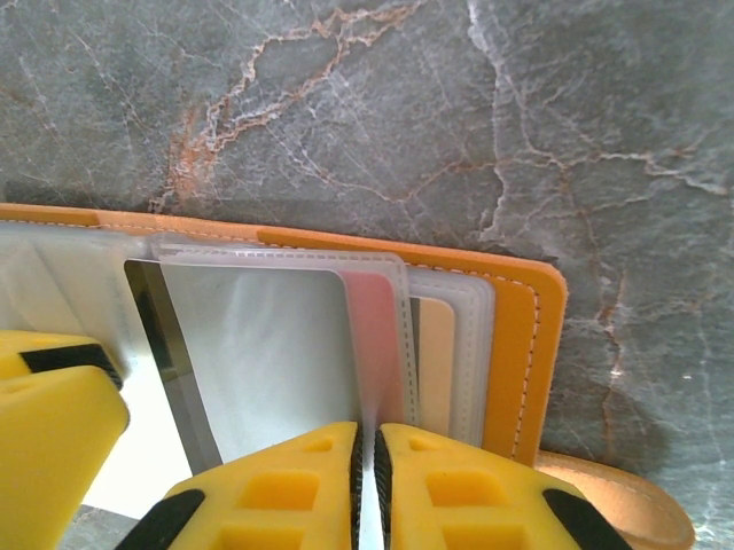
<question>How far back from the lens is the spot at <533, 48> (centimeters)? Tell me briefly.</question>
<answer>In this image, the depth of the spot at <533, 48> is roughly 6.3 centimeters.</answer>
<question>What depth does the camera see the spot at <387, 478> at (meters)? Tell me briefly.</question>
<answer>The spot at <387, 478> lies at roughly 0.078 meters from the camera.</answer>
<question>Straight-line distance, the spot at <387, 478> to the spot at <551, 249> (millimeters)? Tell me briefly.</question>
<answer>Measured point to point, the spot at <387, 478> and the spot at <551, 249> are 48 millimeters apart.</answer>
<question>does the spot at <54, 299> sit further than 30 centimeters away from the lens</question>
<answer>no</answer>
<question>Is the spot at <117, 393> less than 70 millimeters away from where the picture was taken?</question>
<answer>no</answer>
